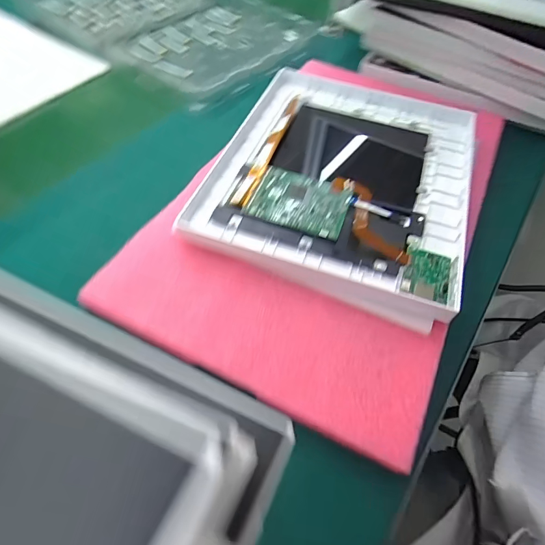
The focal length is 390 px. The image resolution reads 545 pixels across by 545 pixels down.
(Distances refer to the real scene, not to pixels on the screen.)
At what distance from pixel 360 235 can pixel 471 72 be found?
0.341 metres

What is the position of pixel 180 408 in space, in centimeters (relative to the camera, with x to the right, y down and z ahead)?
(-2.9, 4.3, 12.4)

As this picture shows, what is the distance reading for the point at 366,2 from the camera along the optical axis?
564 mm

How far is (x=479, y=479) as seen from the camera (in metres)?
0.423

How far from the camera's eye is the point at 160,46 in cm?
64.3

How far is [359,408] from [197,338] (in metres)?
0.136

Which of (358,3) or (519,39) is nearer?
(519,39)

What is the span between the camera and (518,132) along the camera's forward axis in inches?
21.36

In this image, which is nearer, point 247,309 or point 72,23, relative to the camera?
point 247,309

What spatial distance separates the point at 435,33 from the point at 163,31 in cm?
43.6

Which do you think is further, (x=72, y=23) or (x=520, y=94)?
(x=72, y=23)

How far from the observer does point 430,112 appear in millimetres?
493

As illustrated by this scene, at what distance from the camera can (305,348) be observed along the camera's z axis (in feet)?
1.047

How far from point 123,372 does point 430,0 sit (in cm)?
58.0

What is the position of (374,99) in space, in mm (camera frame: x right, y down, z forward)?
(131, -221, 502)

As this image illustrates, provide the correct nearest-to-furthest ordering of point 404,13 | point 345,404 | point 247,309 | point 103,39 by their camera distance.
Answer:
1. point 345,404
2. point 247,309
3. point 404,13
4. point 103,39

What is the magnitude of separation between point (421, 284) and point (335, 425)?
0.141m

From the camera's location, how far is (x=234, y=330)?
320mm

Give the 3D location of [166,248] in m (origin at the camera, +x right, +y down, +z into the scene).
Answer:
(-0.098, -0.022, 0.365)

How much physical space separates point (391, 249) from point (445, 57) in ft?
1.132

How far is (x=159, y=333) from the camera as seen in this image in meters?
0.320

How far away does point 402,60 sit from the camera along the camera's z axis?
1.946ft

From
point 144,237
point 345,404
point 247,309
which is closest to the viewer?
point 345,404
